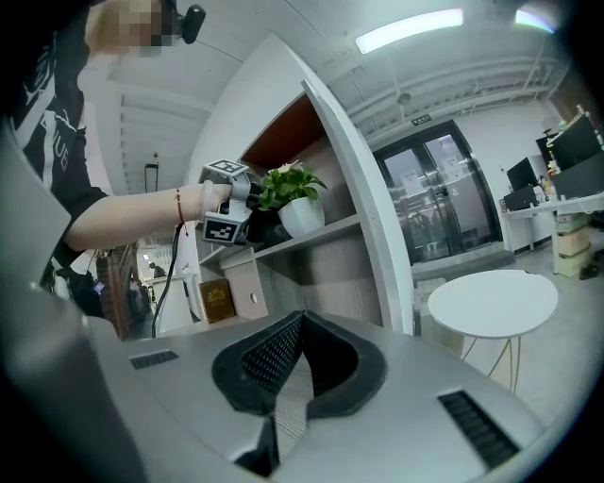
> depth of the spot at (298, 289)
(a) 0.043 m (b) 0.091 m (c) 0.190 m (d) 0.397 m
d
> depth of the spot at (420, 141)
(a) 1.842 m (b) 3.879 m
a
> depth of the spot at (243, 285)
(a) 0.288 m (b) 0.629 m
b
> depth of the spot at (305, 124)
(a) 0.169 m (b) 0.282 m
b
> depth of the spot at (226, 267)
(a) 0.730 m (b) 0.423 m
a
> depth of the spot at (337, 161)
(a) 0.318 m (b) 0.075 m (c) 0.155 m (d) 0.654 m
a
